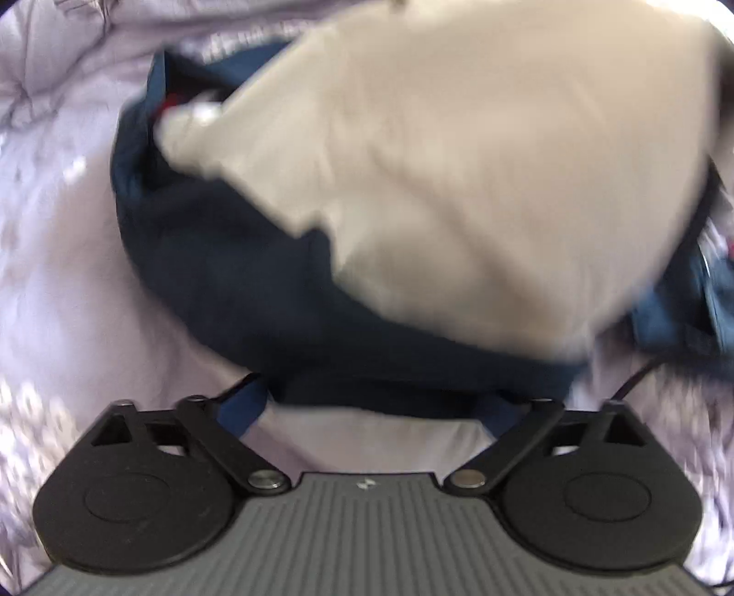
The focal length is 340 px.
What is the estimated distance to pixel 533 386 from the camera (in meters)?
0.10

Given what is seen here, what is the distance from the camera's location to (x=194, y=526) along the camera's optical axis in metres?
0.04

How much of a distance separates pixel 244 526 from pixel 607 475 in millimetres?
70

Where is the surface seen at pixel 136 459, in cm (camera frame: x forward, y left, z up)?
(5.6, 5.0, -3.5)

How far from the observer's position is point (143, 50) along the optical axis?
269 millimetres

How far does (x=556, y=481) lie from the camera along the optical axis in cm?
5.3

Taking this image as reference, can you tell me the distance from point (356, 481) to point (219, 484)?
0.03 metres

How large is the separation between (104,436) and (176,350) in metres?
0.13

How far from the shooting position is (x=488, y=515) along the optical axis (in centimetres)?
4.9

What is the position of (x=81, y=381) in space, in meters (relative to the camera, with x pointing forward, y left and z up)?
(0.153, 0.177, -0.052)

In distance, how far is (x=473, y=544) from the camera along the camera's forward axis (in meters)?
0.04

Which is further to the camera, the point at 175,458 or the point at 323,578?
the point at 175,458

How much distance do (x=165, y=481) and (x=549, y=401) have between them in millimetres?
101

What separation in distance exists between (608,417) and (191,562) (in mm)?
100

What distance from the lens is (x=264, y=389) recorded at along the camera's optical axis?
0.13 metres

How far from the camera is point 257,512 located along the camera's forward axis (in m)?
0.05

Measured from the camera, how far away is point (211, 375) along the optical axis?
183 mm

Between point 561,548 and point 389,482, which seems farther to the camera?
point 389,482

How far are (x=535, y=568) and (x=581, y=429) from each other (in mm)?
53

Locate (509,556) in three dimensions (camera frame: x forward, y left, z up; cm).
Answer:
(3.8, -2.2, -4.0)

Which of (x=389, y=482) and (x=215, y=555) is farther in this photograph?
(x=389, y=482)
